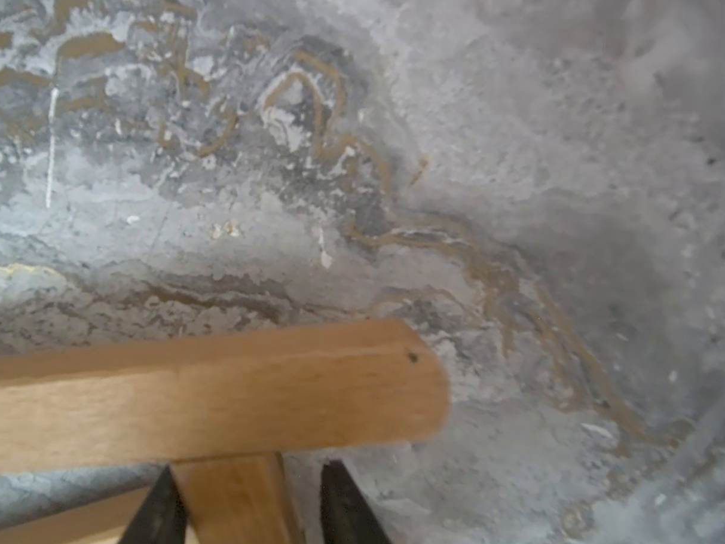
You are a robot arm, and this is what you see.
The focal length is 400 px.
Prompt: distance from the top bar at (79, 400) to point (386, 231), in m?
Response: Roughly 0.079 meters.

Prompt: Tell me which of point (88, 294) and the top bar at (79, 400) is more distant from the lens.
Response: Farther: point (88, 294)

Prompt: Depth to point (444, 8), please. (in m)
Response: The depth is 0.101 meters.

